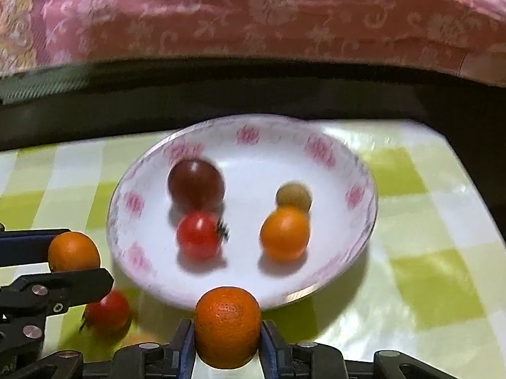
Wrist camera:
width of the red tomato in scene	3 cm
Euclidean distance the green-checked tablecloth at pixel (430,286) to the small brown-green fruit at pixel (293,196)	11 cm
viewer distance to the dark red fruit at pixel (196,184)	25 cm
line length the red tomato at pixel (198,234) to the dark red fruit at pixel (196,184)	4 cm
